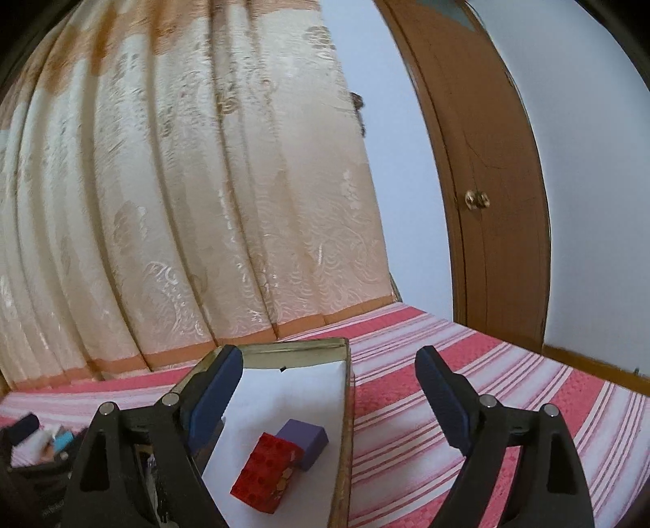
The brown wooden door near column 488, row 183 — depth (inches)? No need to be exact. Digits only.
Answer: 26
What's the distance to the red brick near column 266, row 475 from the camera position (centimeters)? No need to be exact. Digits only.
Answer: 13
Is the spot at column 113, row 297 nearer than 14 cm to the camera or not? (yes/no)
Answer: No.
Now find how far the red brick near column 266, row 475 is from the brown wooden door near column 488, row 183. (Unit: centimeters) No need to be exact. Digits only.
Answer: 92
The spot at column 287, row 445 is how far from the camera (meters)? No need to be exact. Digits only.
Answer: 0.15
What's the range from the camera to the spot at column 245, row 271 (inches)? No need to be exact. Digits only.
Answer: 16
